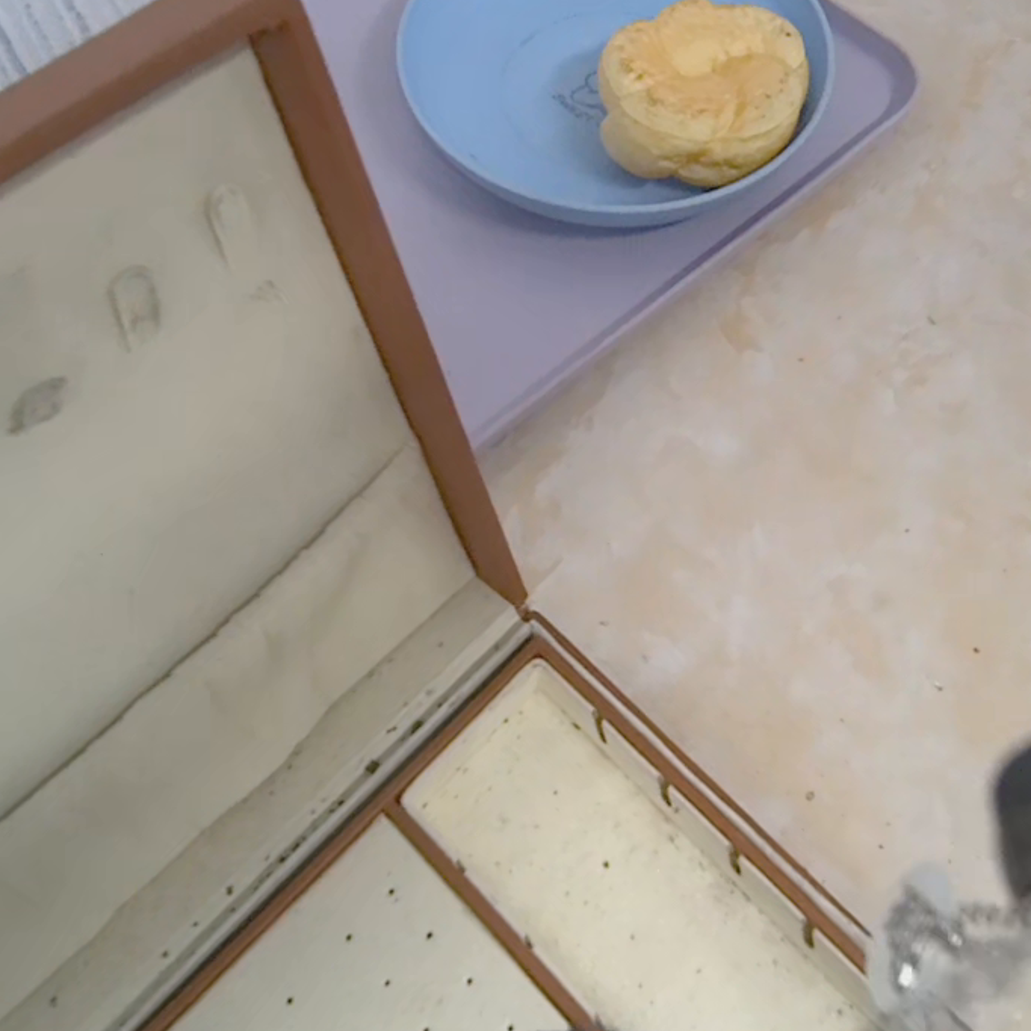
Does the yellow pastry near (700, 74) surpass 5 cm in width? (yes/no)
yes
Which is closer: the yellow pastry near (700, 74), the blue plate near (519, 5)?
Should be the yellow pastry.
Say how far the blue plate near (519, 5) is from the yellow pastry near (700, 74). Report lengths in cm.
Roughly 12.6 cm.
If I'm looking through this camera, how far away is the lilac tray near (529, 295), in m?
Roughly 0.422 m from the viewpoint.
